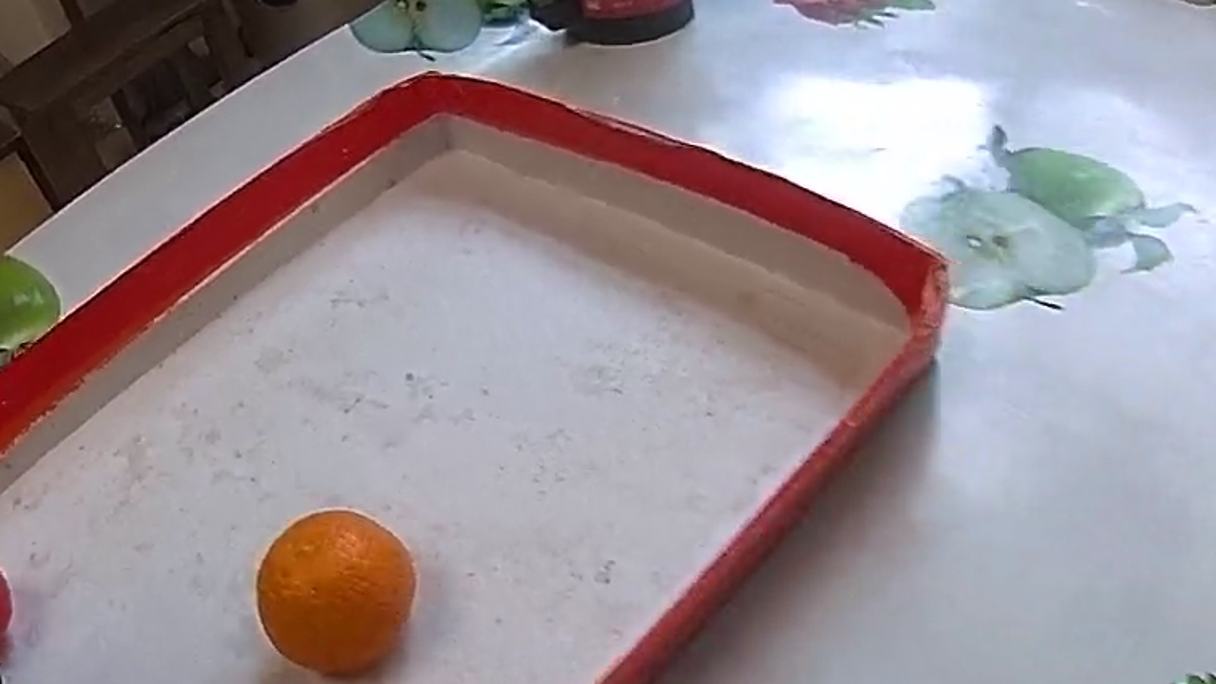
- I want a half-size crop that includes the small orange fruit at pixel 340,580. Which half do I discard, right or left?
- right
- Swinging the camera left or right would put the small orange fruit at pixel 340,580 closer to the centre of view. Which is it?
- left
